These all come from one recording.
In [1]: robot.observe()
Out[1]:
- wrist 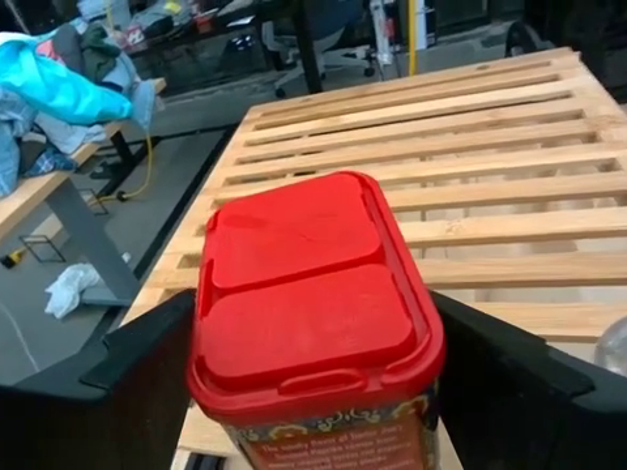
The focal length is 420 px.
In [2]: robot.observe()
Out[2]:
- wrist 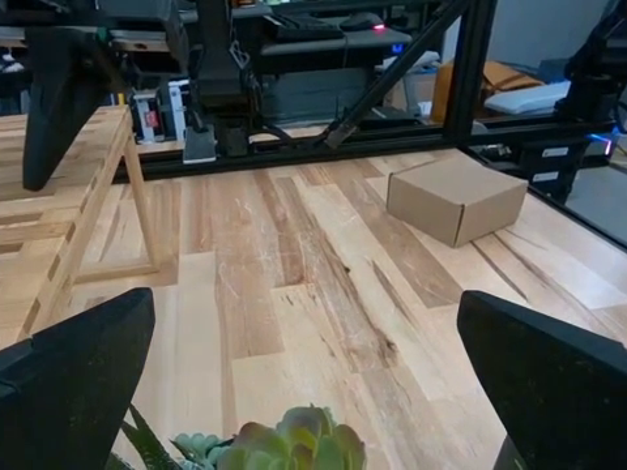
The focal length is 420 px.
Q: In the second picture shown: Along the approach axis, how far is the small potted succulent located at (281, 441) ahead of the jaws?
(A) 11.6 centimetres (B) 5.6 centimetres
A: (B) 5.6 centimetres
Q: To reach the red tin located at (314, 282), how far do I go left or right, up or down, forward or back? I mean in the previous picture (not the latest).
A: 0.2 centimetres to the right, 1.6 centimetres up, 1.5 centimetres back.
